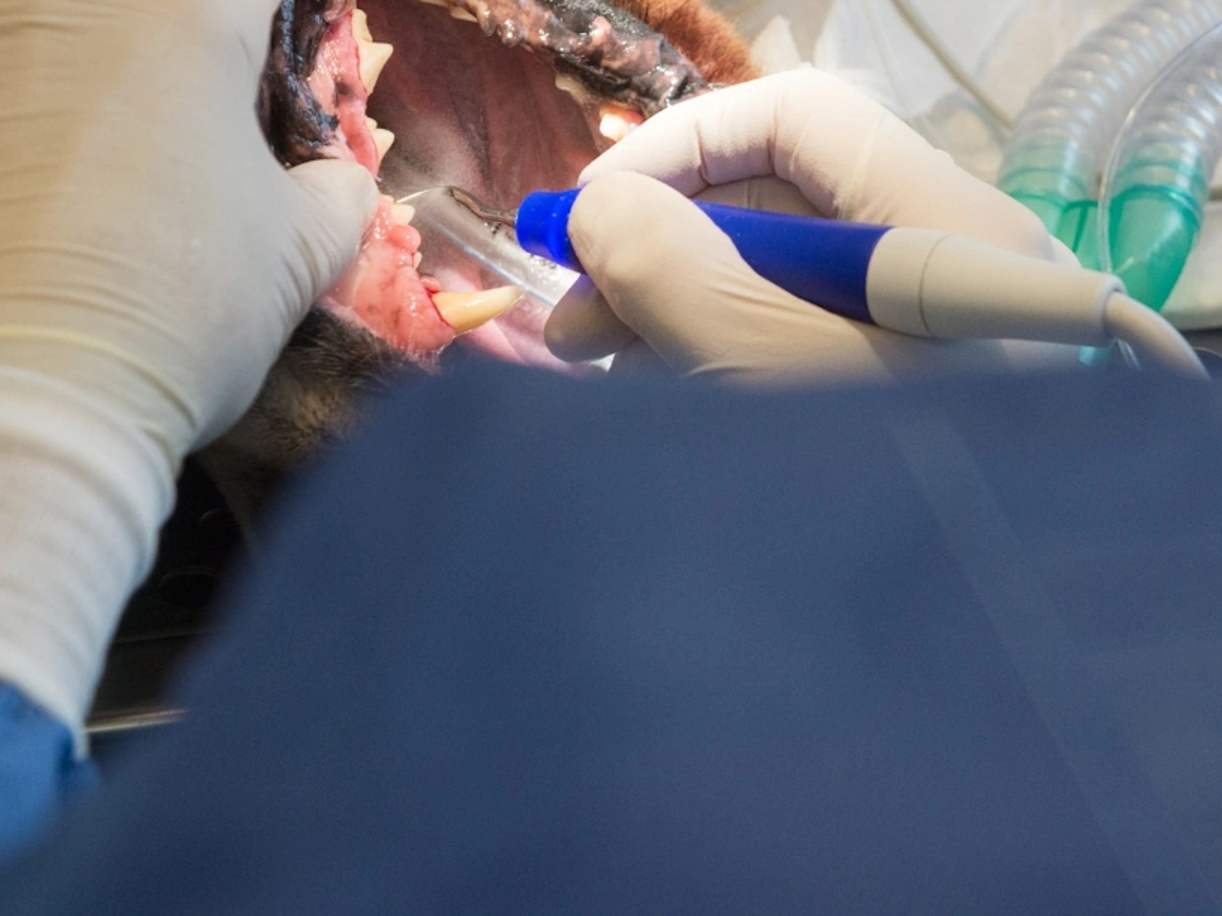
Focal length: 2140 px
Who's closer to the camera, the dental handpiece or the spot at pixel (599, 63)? the dental handpiece
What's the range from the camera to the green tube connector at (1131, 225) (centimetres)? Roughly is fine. 54cm
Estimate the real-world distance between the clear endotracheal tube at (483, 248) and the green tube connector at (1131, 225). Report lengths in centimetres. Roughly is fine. 17cm
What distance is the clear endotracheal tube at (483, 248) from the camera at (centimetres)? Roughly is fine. 49cm
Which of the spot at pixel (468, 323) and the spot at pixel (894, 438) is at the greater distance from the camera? the spot at pixel (468, 323)
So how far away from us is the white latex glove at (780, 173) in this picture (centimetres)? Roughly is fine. 48cm
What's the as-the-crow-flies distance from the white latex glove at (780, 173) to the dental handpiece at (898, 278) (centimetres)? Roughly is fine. 7cm
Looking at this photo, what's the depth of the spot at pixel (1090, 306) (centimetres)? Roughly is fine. 40cm
